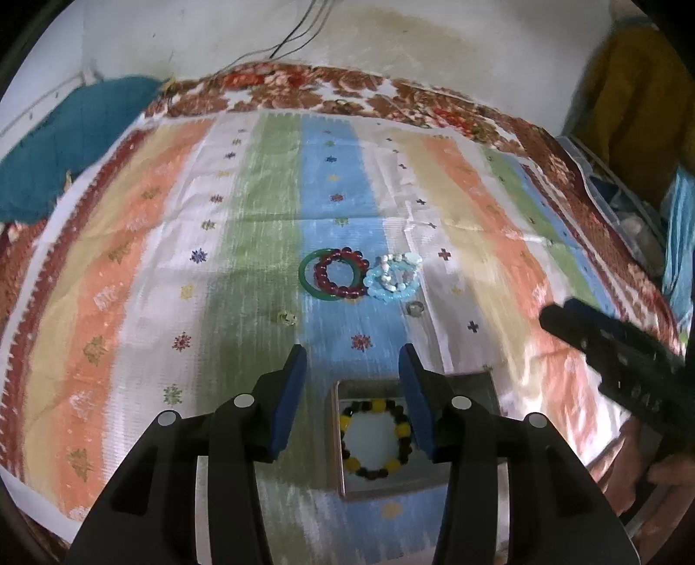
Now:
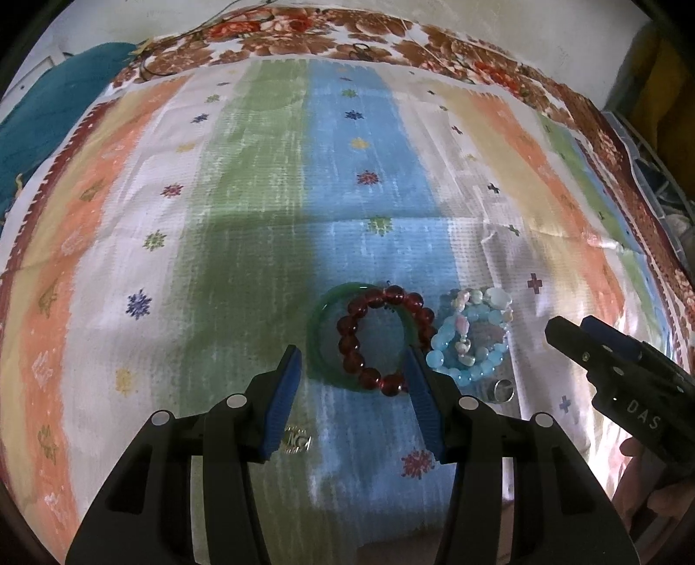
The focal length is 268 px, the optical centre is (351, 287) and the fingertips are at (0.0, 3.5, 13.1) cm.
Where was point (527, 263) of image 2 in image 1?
[439, 243]
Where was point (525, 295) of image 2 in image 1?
[436, 260]
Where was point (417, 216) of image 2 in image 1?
[364, 217]
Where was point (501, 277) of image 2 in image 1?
[417, 248]
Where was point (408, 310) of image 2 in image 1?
[354, 260]
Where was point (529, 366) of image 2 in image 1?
[438, 298]
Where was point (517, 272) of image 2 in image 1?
[430, 247]
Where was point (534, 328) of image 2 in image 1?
[444, 279]
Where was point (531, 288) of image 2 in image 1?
[441, 257]
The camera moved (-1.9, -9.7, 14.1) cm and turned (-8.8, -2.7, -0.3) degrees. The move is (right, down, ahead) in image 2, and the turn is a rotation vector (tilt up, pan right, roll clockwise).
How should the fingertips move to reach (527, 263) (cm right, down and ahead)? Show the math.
Match in image 1: (439, 243)
Lens distortion: too large to triangulate
Estimated depth: about 21.3 cm
Right of the camera: about 16.5 cm
Down from the camera: about -2.2 cm
Offset = (right, down, depth) - fingertips = (16.5, -2.2, 21.3) - (0.0, 3.5, 13.1) = (16.5, -5.7, 8.2) cm
Is that point where the fingertips would close? no
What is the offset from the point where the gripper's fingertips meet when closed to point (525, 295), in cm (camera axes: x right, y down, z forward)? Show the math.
Match in image 1: (436, 260)
Lens distortion: significant, but it mostly cancels in the depth
Without the rotation = (436, 260) rotated by (8.8, 2.7, 0.3) degrees = (453, 217)
Shift in y = 217 - 295 = -78 px
Pixels from centre = 217 - 287 = -70 px
Depth = (focal length * move down - pixels from centre * move ahead) / shift = (268 * (-9.7) - (-70) * 14.1) / (-78) = (-2599.6 - (-987)) / (-78) = -1612.6 / (-78) = 20.7 cm
Right of the camera: about 15.9 cm
Down from the camera: about 0.8 cm
Offset = (right, down, depth) - fingertips = (15.9, 0.8, 20.7) - (0.0, 3.5, 13.1) = (15.9, -2.7, 7.6) cm
Is that point where the fingertips would close? no
